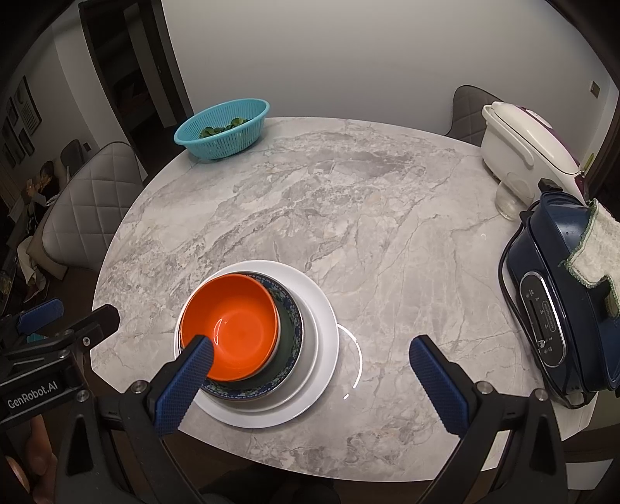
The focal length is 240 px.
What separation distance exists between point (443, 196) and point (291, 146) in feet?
1.184

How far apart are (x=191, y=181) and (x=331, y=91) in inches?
30.39

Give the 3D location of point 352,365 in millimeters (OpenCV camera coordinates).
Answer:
(52, 118, 275)

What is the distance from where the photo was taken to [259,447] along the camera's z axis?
0.744 feet

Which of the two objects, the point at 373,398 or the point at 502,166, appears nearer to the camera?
the point at 373,398

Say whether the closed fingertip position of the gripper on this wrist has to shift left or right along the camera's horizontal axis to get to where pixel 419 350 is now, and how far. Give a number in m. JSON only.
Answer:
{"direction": "right", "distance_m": 0.049}

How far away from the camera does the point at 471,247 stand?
1.139 ft

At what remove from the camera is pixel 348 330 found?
0.976 feet

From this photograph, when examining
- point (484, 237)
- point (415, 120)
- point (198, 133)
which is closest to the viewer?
point (484, 237)

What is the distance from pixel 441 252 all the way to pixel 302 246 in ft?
0.743

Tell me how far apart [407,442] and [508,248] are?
1.185 ft

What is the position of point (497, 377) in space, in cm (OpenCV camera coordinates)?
(26.9, 15.6, 23.8)

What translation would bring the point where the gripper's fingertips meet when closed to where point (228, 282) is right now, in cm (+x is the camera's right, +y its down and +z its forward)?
(-9.0, -2.2, 11.7)

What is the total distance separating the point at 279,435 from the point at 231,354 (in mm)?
118

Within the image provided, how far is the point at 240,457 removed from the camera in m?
0.220

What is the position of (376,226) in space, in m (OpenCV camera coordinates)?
(0.107, -0.071, 0.378)

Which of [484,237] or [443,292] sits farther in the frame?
[484,237]

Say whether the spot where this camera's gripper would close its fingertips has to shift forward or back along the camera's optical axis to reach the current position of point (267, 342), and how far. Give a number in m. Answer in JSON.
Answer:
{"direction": "forward", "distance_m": 0.110}

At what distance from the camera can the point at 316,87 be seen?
82.9 cm

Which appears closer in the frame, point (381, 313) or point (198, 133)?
point (381, 313)

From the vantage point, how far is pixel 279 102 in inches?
36.07

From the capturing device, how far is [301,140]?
52.8cm

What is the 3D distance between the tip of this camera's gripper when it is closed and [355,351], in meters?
0.177

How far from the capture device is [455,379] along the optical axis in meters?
0.070

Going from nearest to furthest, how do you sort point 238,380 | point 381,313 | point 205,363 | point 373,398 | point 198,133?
1. point 205,363
2. point 238,380
3. point 373,398
4. point 381,313
5. point 198,133

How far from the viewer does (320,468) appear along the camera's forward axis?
0.689ft

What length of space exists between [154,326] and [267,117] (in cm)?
108.3
